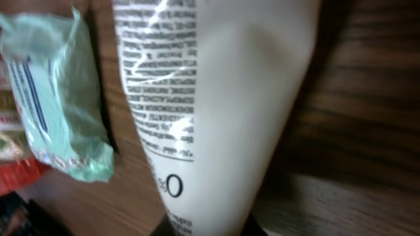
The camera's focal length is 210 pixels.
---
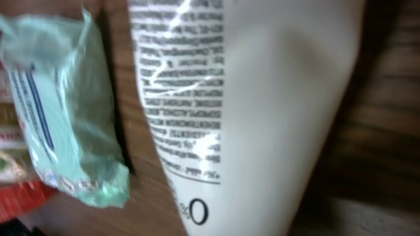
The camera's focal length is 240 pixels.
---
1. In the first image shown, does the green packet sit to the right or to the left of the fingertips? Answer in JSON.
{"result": "left"}
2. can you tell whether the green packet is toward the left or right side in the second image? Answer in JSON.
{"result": "left"}
